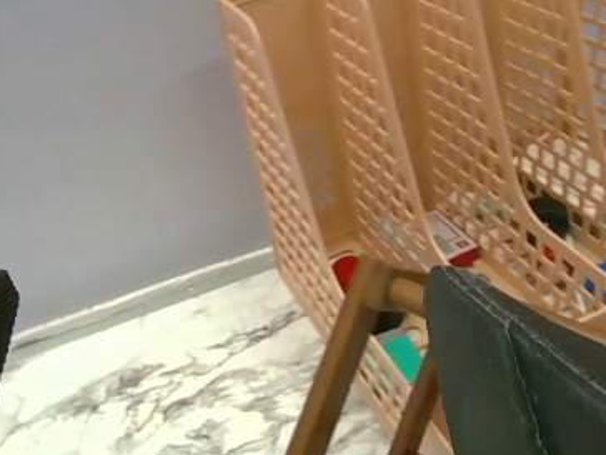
measured depth of the rack end stick at x=337, y=370:
31.8 centimetres
measured depth of point x=498, y=442:
11.3 centimetres
measured depth of point x=27, y=64:
54.5 centimetres
